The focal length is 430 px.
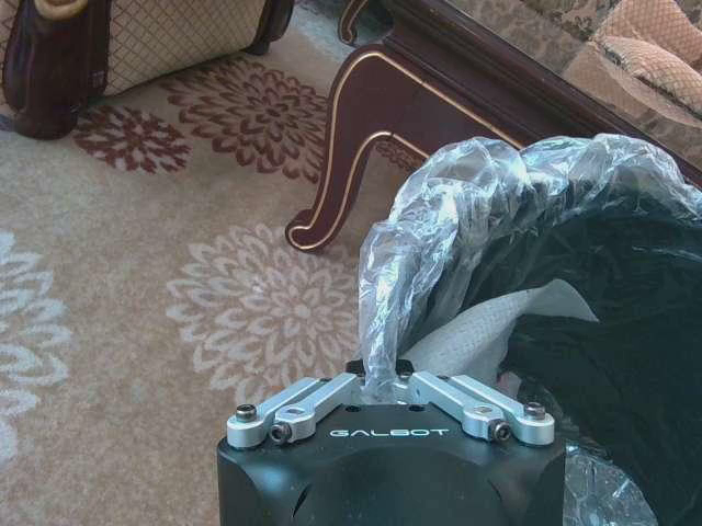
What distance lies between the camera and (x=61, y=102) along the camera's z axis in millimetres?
740

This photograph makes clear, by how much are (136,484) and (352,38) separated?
1.872 m

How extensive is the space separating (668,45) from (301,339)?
6.879 ft

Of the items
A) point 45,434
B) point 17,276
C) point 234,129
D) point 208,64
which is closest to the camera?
point 45,434

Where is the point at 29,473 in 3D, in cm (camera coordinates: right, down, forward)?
(-35.2, 22.4, 46.7)

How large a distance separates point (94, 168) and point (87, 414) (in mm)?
469

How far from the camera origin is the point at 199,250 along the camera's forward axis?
770 mm

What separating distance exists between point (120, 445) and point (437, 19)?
2.182ft

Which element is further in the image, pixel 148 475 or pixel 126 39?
pixel 126 39

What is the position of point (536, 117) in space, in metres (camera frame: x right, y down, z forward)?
(0.256, -0.210, 0.598)

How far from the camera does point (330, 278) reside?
86.8 centimetres

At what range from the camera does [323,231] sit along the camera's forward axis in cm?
84.8

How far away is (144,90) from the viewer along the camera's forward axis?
3.266ft

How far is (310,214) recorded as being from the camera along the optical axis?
0.840m

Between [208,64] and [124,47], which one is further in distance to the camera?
[208,64]

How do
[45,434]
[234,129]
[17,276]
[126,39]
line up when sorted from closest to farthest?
[45,434] → [17,276] → [126,39] → [234,129]

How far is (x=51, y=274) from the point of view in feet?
2.040

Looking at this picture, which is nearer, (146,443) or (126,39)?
(146,443)

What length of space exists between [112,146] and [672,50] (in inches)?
86.75

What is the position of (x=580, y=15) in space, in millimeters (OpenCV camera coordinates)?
(1013, -1123, 1906)

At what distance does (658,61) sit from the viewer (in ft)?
4.970

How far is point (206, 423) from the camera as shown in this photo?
0.583m

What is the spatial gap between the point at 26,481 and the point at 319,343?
42.4 cm
